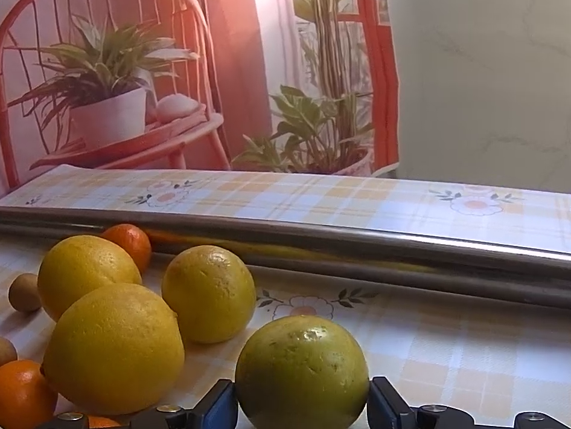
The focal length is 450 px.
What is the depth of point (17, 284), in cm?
25.7
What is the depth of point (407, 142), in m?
1.219
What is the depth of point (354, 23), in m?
0.911
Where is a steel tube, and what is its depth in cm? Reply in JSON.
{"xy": [526, 275], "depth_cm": 19.8}
